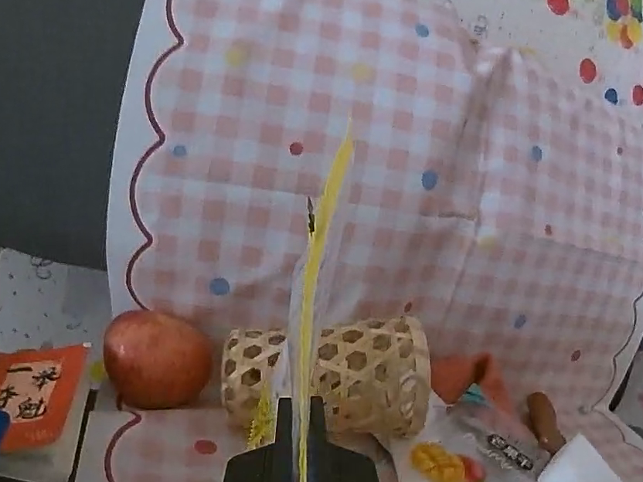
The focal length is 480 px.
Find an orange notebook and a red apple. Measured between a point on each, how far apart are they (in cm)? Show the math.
Orange notebook: pixel (32, 385), depth ≈ 27.0 cm
Red apple: pixel (158, 361), depth ≈ 31.4 cm
Gap in the image plane ≈ 7.6 cm
Depth gap = 31.4 − 27.0 = 4.4 cm
Distance = √(gap in the image plane² + depth gap²) = √(7.6² + 4.4²) = 8.8 cm
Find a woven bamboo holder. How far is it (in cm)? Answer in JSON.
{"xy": [372, 368], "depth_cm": 29.3}
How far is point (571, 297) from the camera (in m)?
0.433
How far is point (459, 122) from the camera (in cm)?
33.6
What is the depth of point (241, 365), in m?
0.295
